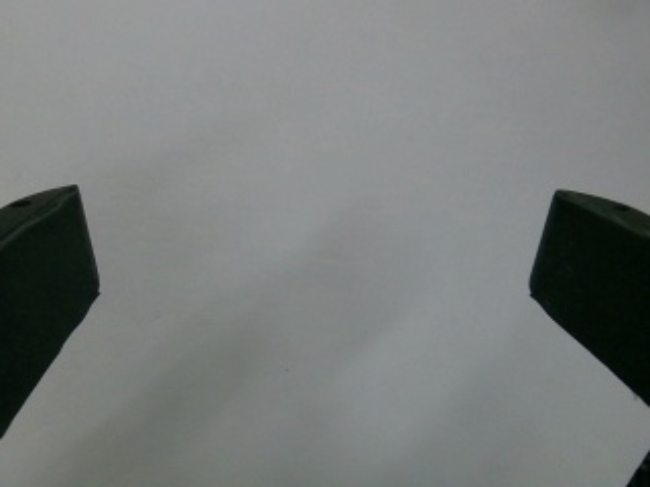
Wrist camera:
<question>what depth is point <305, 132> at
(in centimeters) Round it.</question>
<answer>20 centimeters</answer>
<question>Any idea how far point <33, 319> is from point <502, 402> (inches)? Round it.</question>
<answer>6 inches</answer>
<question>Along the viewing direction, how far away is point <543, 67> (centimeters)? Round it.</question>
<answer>25 centimeters</answer>
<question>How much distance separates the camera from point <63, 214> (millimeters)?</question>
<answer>73 millimeters</answer>
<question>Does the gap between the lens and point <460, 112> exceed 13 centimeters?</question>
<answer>yes</answer>
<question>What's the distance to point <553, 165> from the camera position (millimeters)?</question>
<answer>220 millimeters</answer>
